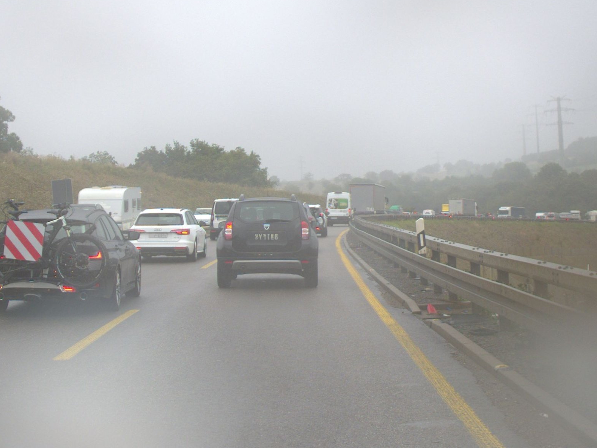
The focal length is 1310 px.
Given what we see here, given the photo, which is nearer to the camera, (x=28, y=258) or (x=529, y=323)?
(x=529, y=323)

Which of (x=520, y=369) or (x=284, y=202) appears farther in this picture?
(x=284, y=202)

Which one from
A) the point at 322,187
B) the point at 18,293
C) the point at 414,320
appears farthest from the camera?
the point at 322,187

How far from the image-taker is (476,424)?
9216mm

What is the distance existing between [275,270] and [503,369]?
1128cm

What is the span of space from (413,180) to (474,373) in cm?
886

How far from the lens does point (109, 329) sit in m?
16.4

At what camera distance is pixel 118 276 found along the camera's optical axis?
16.9 metres

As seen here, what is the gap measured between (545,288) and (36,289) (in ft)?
22.7

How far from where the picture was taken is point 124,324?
16425 mm

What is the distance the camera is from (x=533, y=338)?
13049 millimetres

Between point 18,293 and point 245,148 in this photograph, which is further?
point 245,148

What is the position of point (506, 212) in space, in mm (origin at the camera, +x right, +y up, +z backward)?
(3184, 179, -20085)

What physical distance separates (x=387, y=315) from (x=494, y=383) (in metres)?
6.90

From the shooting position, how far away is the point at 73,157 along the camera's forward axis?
54.0ft

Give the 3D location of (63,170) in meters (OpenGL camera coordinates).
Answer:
(-2.96, 0.67, -16.48)

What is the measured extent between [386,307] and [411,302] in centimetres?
55

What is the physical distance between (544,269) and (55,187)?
6779 mm

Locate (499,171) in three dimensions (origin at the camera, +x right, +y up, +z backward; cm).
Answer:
(306, 79, -1998)

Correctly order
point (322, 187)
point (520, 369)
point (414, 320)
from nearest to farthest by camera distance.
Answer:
point (520, 369), point (414, 320), point (322, 187)

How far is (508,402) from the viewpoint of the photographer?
10083 mm

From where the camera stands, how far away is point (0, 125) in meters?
16.3

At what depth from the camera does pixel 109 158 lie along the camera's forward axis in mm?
16502
